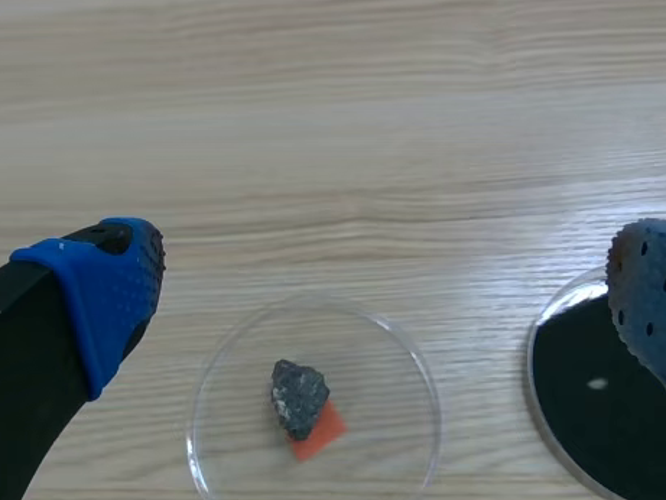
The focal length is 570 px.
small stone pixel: x=298, y=396
